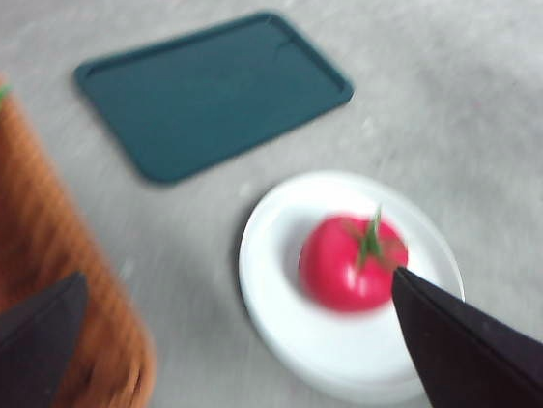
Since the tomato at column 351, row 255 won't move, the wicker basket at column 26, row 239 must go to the right in the image to meet it.
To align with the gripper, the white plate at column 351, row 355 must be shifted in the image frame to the left.
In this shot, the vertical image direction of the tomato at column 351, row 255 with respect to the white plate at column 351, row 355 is up.
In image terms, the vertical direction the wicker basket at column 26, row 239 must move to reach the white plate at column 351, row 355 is down.
